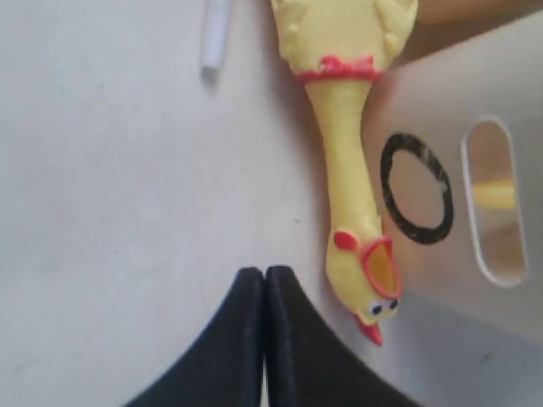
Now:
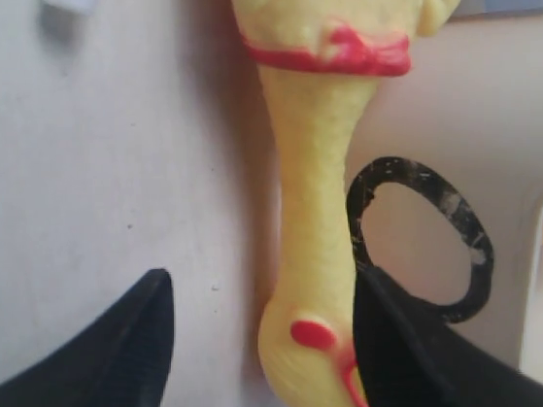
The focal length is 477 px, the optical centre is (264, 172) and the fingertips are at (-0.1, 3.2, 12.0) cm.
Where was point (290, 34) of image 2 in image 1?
[305, 64]
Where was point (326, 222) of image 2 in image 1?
[342, 166]
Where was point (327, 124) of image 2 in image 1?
[335, 109]
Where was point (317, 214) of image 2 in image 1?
[337, 163]
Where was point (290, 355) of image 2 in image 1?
[337, 258]
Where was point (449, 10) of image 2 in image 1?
[402, 39]
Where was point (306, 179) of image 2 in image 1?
[329, 144]
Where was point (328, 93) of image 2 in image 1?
[330, 91]
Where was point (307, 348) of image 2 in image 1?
[344, 251]
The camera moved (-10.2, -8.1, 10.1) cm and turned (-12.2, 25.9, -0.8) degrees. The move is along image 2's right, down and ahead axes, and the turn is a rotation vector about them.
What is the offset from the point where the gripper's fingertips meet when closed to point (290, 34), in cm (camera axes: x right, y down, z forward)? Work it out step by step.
In image 1: (305, 64)
Lens distortion: small
Without the rotation = (305, 64) rotated by (12.2, -25.9, 0.8) degrees = (77, -65)
Disparity in x = 77 - 290 = -213 px
Pixels from centre = 77 - 264 = -187 px
Depth = (focal length × move right - pixels from centre × move ahead) / disparity = (477 × (-10.2) - (-187) × 10.1) / (-213) = (-4865.4 - (-1888.7)) / (-213) = -2976.7 / (-213) = 14.0 cm
Right of the camera = (x - centre x) × depth / focal length = (290 - 264) × 14.0 / 477 = 0.8 cm
Down from the camera = (y - centre y) × depth / focal length = (34 - 172) × 14.0 / 477 = -4.1 cm
Offset = (right, down, depth) - fingertips = (0.8, -4.1, 14.0) - (-0.1, 3.2, 12.0) = (0.9, -7.3, 2.0) cm
Is that point where the fingertips would close? no
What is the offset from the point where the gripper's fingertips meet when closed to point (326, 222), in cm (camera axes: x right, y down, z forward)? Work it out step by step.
In image 1: (342, 166)
Lens distortion: small
Without the rotation = (342, 166) rotated by (12.2, -25.9, 0.8) degrees = (121, 59)
Disparity in x = 121 - 326 = -205 px
Pixels from centre = 121 - 264 = -143 px
Depth = (focal length × move right - pixels from centre × move ahead) / disparity = (477 × (-10.2) - (-143) × 10.1) / (-205) = (-4865.4 - (-1444.3)) / (-205) = -3421.1 / (-205) = 16.7 cm
Right of the camera = (x - centre x) × depth / focal length = (326 - 264) × 16.7 / 477 = 2.2 cm
Down from the camera = (y - centre y) × depth / focal length = (222 - 172) × 16.7 / 477 = 1.8 cm
Offset = (right, down, depth) - fingertips = (2.2, 1.8, 16.7) - (-0.1, 3.2, 12.0) = (2.3, -1.4, 4.7) cm
Is that point where the fingertips would close? no
